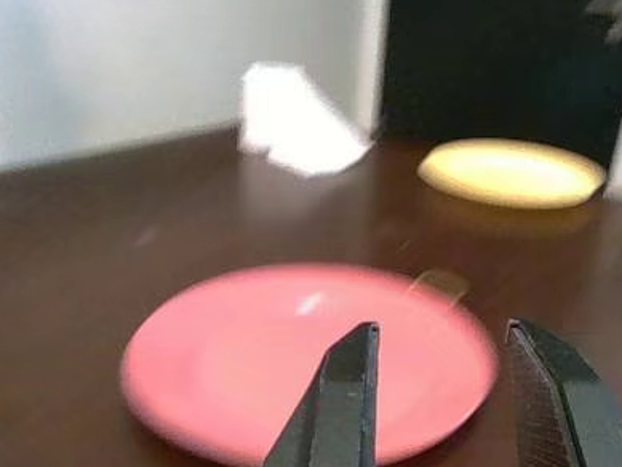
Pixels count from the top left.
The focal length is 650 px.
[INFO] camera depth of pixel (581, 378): 8.2cm
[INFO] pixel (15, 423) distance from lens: 33.8cm
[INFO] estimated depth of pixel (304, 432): 7.9cm
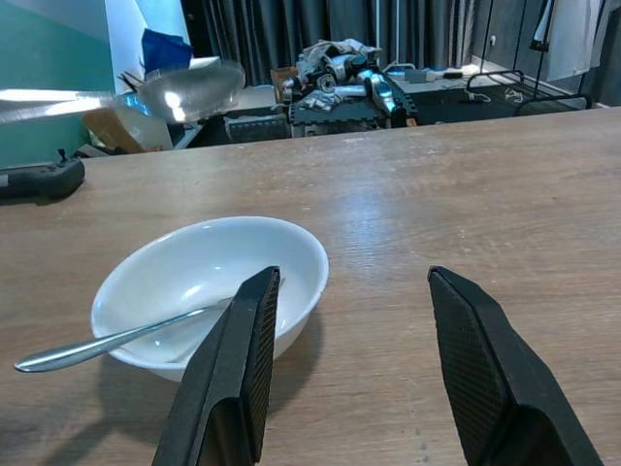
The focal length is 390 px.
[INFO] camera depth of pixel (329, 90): 169.6cm
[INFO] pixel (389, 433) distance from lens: 20.5cm
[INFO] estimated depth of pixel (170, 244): 30.5cm
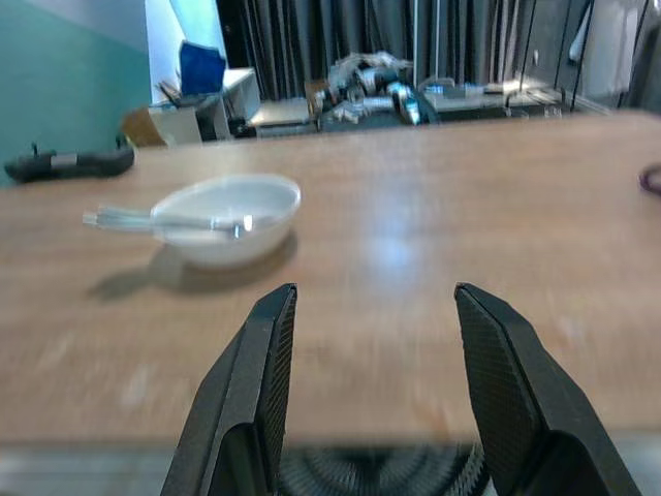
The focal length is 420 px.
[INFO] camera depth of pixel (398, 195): 52.1cm
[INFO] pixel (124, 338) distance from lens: 32.8cm
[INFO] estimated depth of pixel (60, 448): 24.8cm
